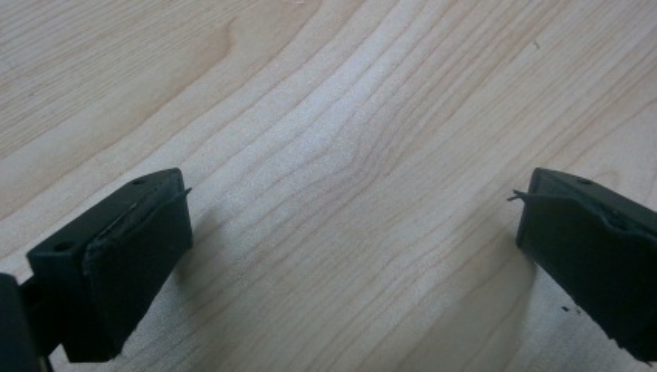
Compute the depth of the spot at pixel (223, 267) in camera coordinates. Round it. 4 in
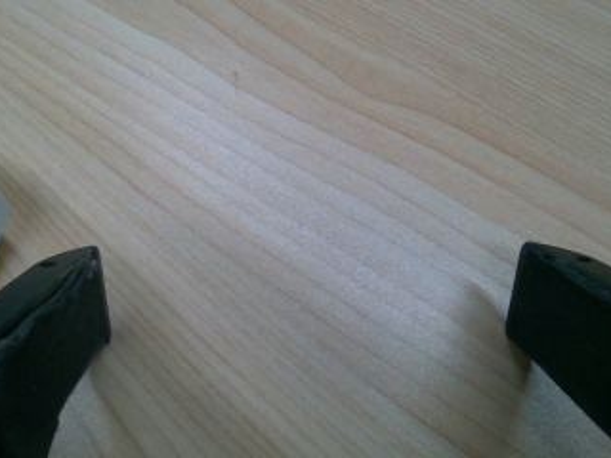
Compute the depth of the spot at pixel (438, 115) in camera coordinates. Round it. 5 in
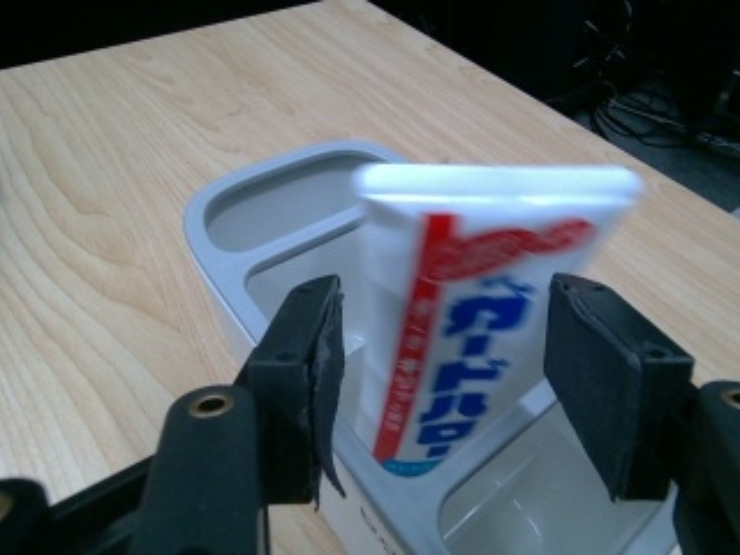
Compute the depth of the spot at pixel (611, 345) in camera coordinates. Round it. 3 in
